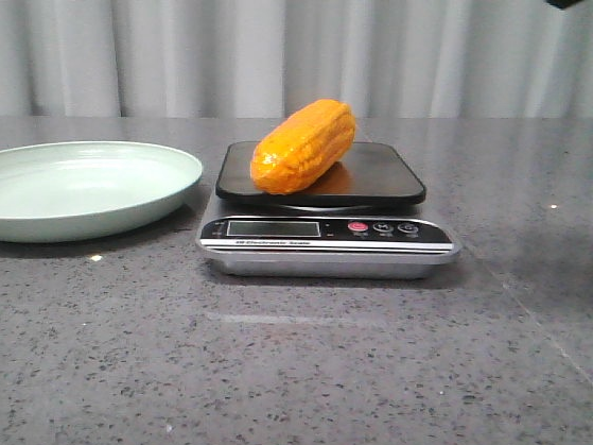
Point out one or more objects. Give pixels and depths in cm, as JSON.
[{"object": "orange wrapped corn cob", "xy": [302, 144], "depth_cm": 31.0}, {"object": "silver black kitchen scale", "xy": [321, 202], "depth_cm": 32.3}, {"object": "pale green round plate", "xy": [1, 194], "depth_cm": 42.5}]
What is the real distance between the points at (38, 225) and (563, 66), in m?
0.750
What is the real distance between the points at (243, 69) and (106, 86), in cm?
19.9
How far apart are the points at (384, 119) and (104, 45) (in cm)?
43.0
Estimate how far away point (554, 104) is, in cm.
75.5
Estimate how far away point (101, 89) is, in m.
0.752
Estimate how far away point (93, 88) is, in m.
0.750
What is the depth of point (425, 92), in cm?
80.3
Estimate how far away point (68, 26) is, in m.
0.712
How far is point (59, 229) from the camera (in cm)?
31.1
